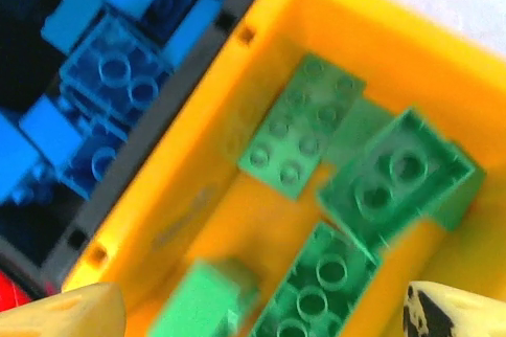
If the black bin seen at 137,163 were picked up and set down at the orange bin seen at 429,53, it would have traveled across the image to the right.
Which way the orange bin seen at 429,53 moves to reach the small green brick seen at 201,314, left or right in the image: left.
Gripper direction (vertical, image) to get closer to the orange bin seen at 429,53: up.
Looking at the image, the small green brick seen at 201,314 is positioned relative to the orange bin seen at 429,53 in this vertical direction: down.
the on-screen vertical direction for getting the black bin seen at 137,163 to the small green brick seen at 201,314 is down
